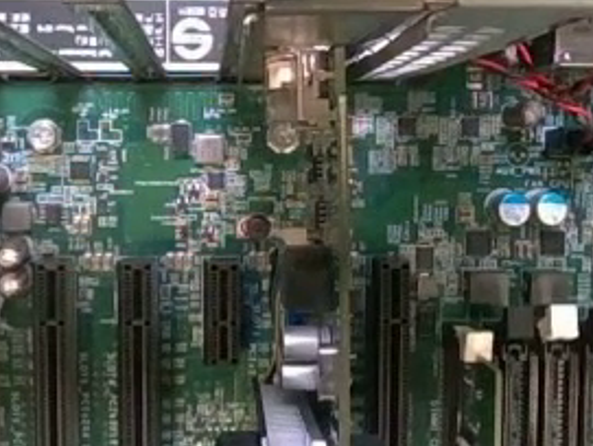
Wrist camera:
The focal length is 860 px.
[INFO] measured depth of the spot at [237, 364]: 21.6 cm.
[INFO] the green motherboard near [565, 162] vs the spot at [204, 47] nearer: The spot at [204, 47].
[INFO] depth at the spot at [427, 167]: 21.7 cm.
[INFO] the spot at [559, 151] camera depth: 21.8 cm.
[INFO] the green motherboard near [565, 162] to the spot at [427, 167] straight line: 3.5 cm.
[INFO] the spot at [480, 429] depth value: 22.1 cm.
